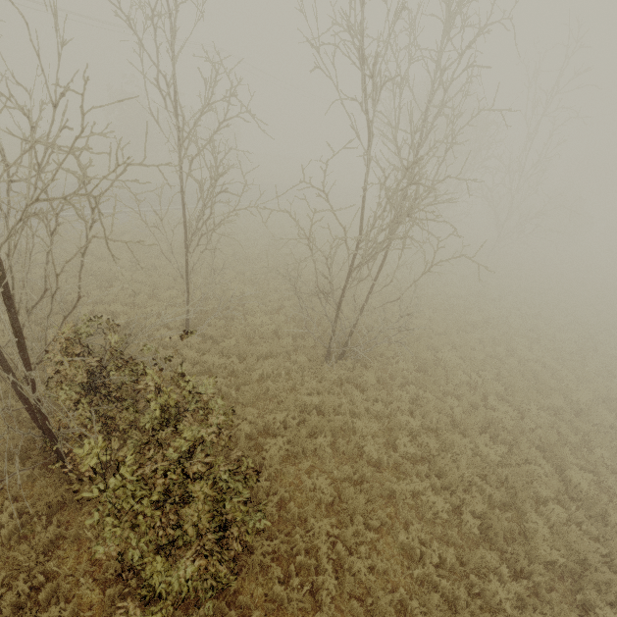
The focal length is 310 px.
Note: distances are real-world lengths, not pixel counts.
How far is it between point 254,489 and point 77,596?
317 cm

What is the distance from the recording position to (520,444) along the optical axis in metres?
8.85

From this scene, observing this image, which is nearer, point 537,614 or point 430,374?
point 537,614

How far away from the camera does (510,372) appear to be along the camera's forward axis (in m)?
12.6

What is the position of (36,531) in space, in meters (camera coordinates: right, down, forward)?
(-4.75, 3.89, 5.53)

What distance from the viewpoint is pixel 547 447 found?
31.1ft

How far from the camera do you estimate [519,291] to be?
66.5 feet

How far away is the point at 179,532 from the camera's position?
3.72 metres

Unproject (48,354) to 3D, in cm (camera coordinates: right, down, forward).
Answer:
(-431, 76, 522)

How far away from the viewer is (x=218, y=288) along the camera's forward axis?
546 inches

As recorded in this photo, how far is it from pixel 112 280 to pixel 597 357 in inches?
887

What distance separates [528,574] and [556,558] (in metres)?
0.67

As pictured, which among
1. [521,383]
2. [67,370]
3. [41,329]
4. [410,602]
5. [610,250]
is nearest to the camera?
[67,370]

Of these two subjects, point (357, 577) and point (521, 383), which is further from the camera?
point (521, 383)

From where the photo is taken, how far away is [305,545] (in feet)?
20.1

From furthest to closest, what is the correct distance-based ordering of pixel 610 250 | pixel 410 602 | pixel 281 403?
pixel 610 250 → pixel 281 403 → pixel 410 602

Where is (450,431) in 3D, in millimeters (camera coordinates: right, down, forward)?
(4315, 3711, 9525)

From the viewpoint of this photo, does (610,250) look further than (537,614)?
Yes

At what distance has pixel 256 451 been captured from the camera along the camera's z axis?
723cm

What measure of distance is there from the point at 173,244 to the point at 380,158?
51.8ft

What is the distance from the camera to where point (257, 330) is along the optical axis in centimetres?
1194
